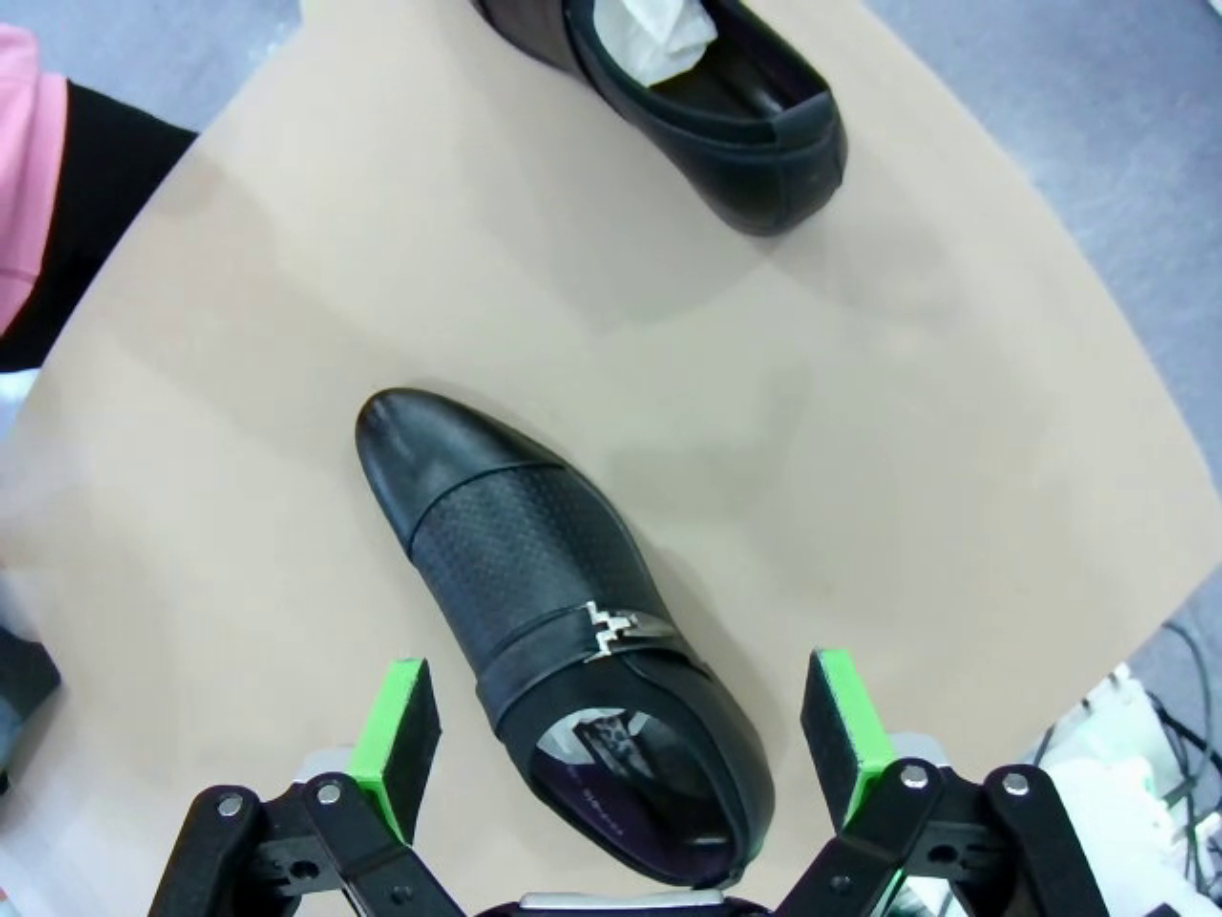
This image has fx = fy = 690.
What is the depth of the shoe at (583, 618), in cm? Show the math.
True size ≈ 8.9 cm
Edges: (477, 686), (650, 577)
Apparent size = √((650 − 477)² + (686 − 577)²) = 204 px
Depth = focal length × true size / apparent size = 690 × 8.9 / 204 = 30.1 cm
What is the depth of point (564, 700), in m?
0.248
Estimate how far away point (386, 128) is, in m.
0.333
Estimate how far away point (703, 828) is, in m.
0.287
